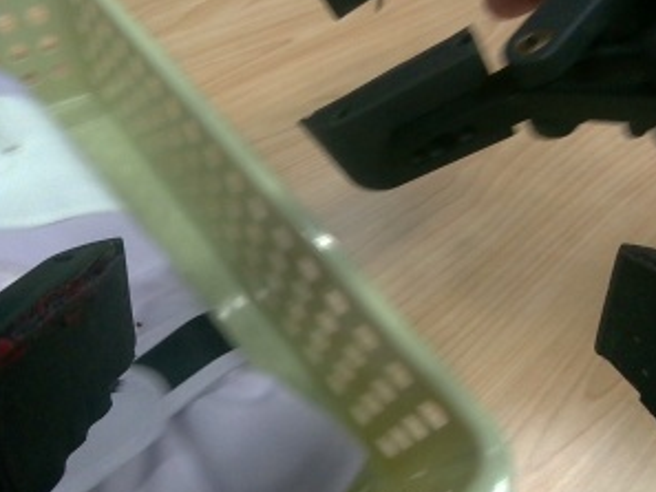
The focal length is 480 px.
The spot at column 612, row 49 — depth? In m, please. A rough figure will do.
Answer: 0.08 metres
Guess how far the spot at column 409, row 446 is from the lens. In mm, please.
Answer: 163 millimetres
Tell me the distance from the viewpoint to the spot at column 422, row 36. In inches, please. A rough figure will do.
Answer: 14 inches
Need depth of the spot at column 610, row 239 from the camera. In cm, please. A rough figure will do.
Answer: 28 centimetres
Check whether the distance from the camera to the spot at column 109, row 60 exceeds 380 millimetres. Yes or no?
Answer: no
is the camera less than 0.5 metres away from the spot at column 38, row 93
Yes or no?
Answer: yes
